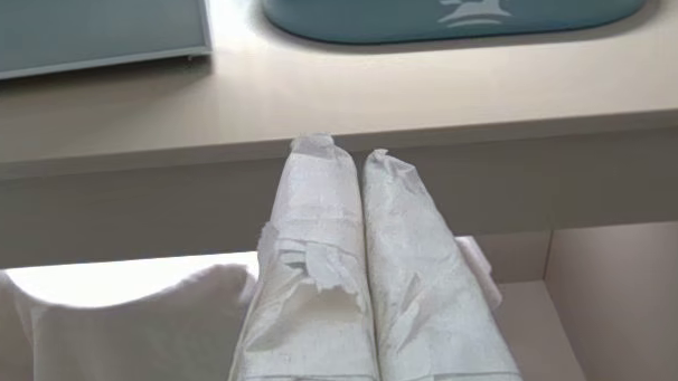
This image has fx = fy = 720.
Does the spot at (347, 38) lie farther from the camera than the spot at (613, 237)? (yes/no)
No
What distance is the spot at (561, 135) from the camera at? Answer in centimeters.
~49.9 centimetres
What's the z-distance of the spot at (168, 10) from the camera? Answer in centimeters.
~54.0 centimetres
Let me know the depth of the spot at (19, 8). Answer in centimeters.
~52.1 centimetres
Report the depth value at the spot at (415, 31). Answer in centimeters.
~58.9 centimetres
Please estimate how far the spot at (168, 10) lies from the spot at (206, 6). Answer in centimeters.
~2.8 centimetres
What is the distance between the spot at (613, 237) and the spot at (415, 31), measured point to point? Answer in centimeters.
~37.4 centimetres
Quick check: how far is the spot at (561, 135) from the spot at (19, 8)? Answer in centimeters.
~39.3 centimetres
